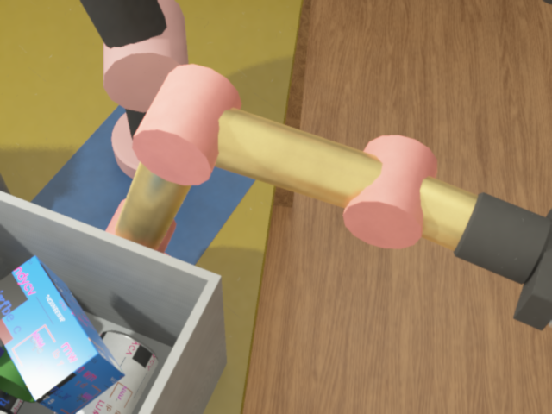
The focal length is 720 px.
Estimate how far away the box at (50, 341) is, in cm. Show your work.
Real size: about 15.1 cm
Opposite edges: (7, 276), (90, 402)
Size in the image = sqrt((90 - 7)^2 + (402 - 276)^2) = 151 px
Depth = focal length * real size / size in the image = 720 * 15.1 / 151 = 72.0 cm
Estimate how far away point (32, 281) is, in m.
0.717
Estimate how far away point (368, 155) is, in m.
0.627
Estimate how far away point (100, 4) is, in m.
0.775
